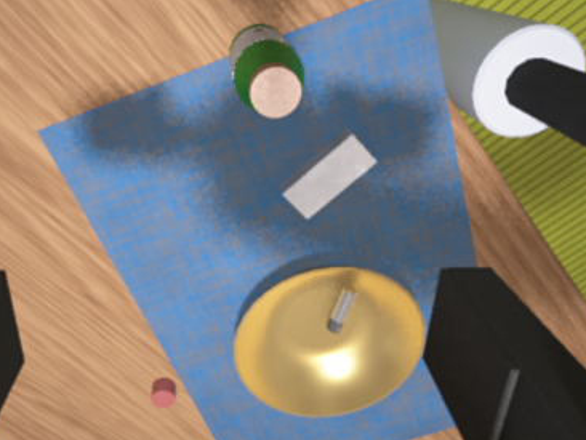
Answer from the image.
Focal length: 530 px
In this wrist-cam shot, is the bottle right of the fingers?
yes
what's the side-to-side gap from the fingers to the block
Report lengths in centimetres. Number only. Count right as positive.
8.5
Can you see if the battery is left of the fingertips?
no
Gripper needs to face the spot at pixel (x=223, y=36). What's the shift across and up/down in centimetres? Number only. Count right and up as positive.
(-0.1, 1.3)
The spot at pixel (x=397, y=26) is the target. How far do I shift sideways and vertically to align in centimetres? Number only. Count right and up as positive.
(13.5, 1.9)
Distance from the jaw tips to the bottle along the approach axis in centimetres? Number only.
22.0
